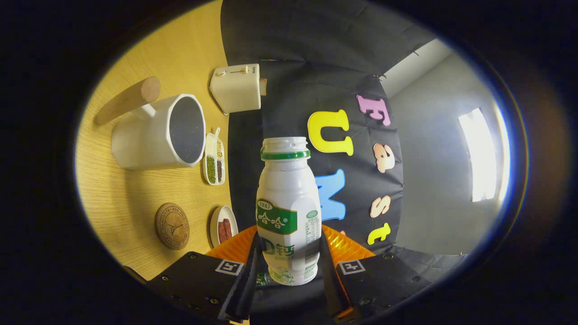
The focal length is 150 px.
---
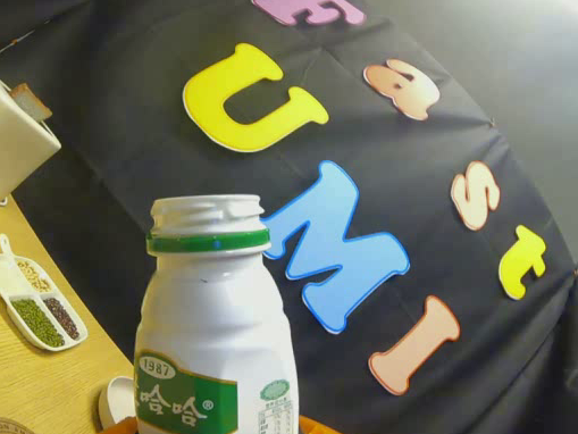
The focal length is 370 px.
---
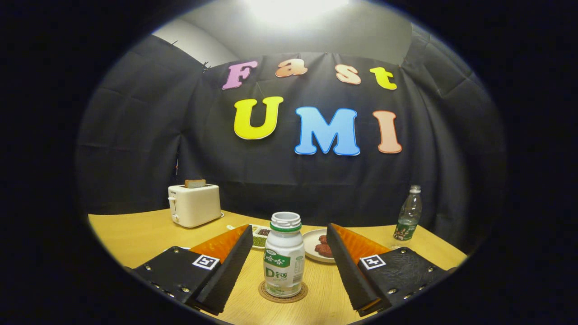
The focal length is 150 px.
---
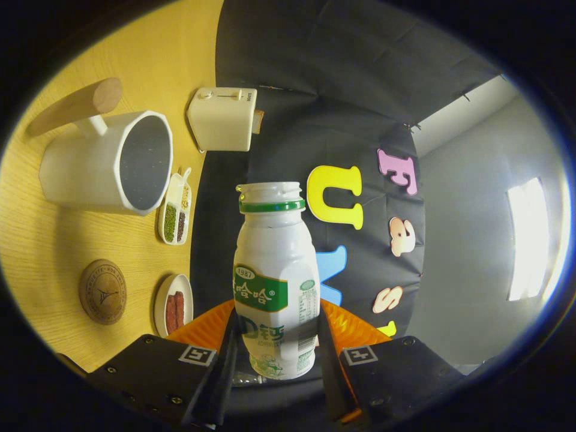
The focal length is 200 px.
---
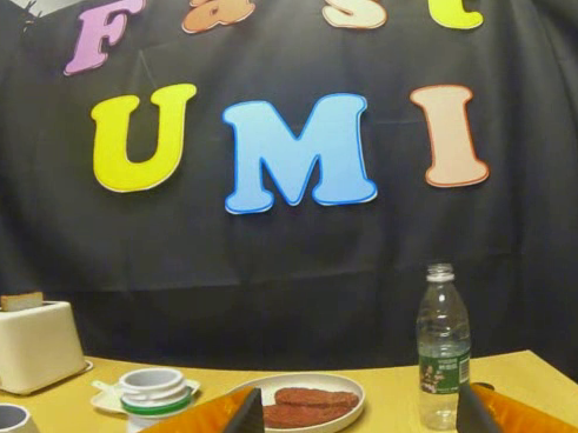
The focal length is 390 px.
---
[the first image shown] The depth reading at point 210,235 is 30.1 cm.
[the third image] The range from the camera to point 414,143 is 67.2 cm.
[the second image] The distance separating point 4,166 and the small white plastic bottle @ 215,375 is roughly 75.8 cm.
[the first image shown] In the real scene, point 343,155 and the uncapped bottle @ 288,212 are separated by 90.9 cm, point to point.
